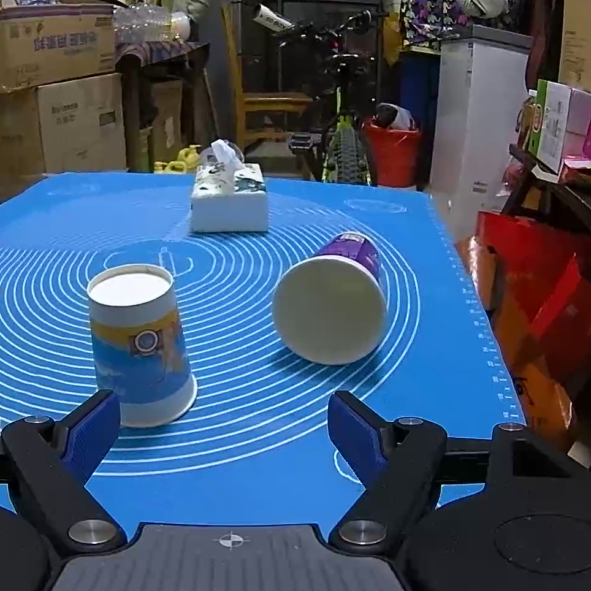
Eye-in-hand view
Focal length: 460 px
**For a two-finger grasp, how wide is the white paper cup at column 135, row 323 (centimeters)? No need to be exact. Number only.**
5

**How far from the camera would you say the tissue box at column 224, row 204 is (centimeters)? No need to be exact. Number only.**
53

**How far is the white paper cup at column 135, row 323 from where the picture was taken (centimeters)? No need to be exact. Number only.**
25

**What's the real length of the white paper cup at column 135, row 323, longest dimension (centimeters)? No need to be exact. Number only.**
10

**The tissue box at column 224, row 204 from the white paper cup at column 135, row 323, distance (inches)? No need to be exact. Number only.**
12

